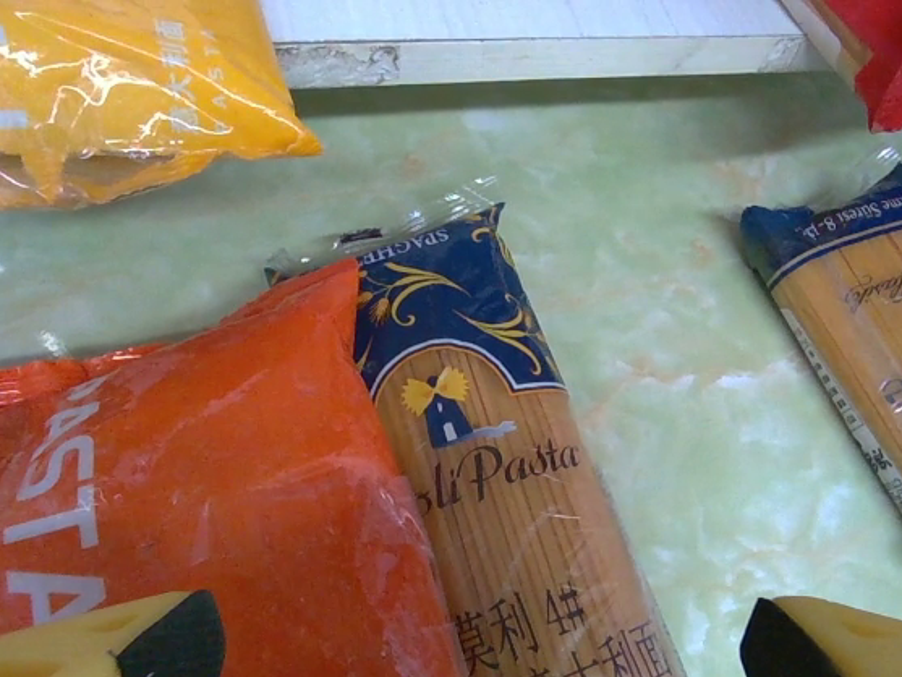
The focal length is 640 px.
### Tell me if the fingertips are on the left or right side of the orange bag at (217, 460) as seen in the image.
right

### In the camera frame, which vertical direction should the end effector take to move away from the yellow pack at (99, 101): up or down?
down

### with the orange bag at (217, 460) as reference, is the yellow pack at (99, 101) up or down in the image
up

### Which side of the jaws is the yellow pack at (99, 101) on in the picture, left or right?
left

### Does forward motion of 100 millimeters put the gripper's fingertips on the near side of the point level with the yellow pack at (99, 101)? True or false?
false

